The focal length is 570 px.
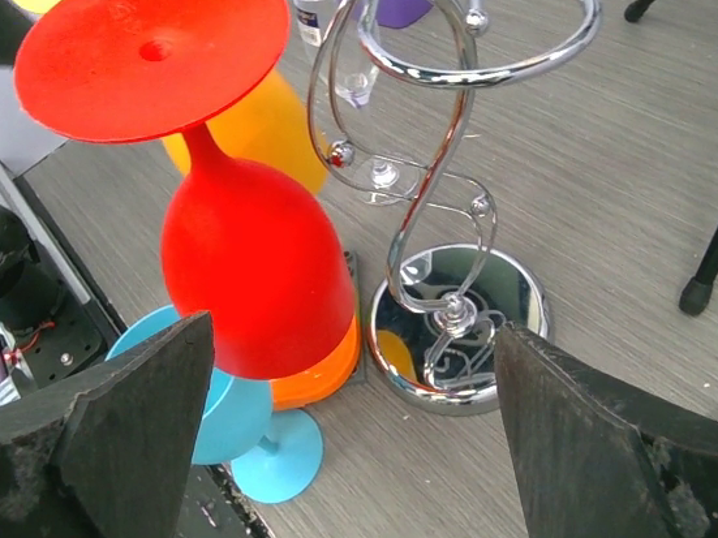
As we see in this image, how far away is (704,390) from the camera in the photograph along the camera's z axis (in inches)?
15.21

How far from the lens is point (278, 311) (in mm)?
233

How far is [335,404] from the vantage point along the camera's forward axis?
44.8cm

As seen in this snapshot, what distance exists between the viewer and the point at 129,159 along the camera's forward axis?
0.687 meters

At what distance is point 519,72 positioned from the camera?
0.115 meters

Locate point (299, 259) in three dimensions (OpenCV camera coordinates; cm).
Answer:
(-2.4, -0.4, 22.6)

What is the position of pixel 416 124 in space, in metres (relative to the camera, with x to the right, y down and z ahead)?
(0.060, -0.153, 0.595)

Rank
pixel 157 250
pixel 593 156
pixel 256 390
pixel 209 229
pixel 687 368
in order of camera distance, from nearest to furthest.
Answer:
pixel 209 229
pixel 256 390
pixel 687 368
pixel 593 156
pixel 157 250

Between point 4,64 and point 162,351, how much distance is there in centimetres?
29.9

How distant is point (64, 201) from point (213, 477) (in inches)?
16.33

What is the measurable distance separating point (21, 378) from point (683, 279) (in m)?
0.591

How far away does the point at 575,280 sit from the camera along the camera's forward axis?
455 mm

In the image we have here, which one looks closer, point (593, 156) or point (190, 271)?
point (190, 271)

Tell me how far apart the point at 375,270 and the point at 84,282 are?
1.048ft

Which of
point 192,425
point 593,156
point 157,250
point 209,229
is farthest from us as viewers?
point 157,250

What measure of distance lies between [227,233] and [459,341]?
262mm

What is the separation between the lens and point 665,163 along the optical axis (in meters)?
0.493

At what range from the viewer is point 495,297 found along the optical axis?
44.2cm

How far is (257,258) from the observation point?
0.218 m

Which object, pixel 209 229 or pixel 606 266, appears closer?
pixel 209 229

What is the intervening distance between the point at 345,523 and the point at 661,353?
0.258 metres

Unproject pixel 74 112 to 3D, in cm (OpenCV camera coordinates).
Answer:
(-7.2, -3.9, 14.1)

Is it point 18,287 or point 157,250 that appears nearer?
point 18,287
